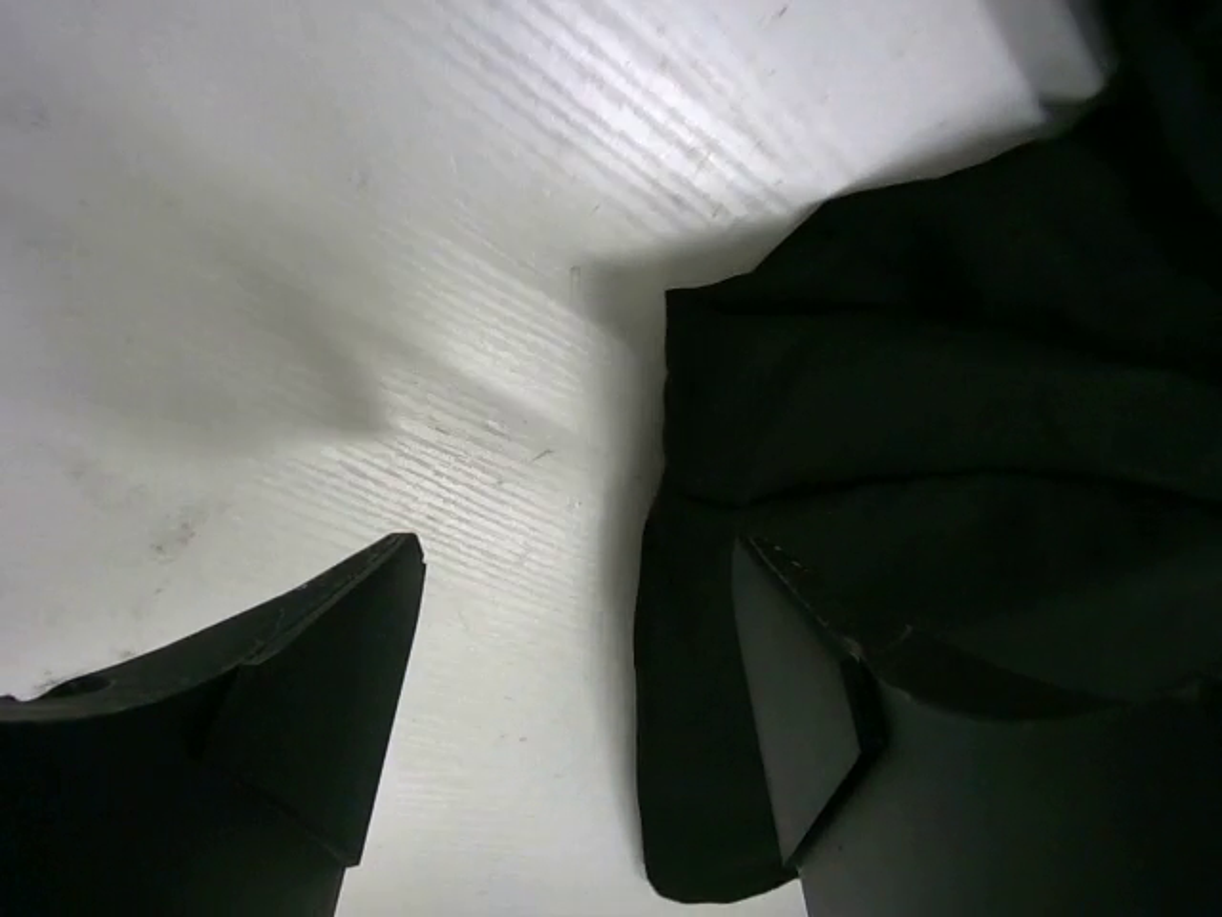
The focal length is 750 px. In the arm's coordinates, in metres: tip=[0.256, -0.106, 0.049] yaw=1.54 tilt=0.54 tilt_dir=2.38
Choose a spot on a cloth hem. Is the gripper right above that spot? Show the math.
Cloth hem: at (697, 765)
Where the gripper would land: (528, 459)
Offset right in the image ≈ 0.050 m
Offset up in the image ≈ -0.127 m
Image right, in the arm's axes = (cos(yaw), sin(yaw)) = (cos(1.54), sin(1.54)) = (0.031, 1.000)
Image up, in the arm's axes = (-sin(yaw), cos(yaw)) = (-1.000, 0.031)
Move = offset right × image right + offset up × image up = 0.050 × (0.031, 1.000) + (-0.127) × (-1.000, 0.031) = (0.129, 0.046) m
Target = tip + move = (0.256, -0.106) + (0.129, 0.046) = (0.385, -0.060) m
Distance to move = √(0.129² + 0.046²) = 0.137 m
Lined up (within 0.02 m)? 0.137 ≥ 0.02, so no
